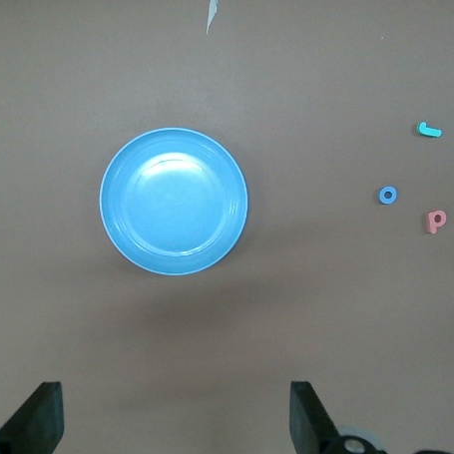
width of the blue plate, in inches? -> Around 7.8 inches across.
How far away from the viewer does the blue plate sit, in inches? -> It's roughly 21.1 inches from the lens.
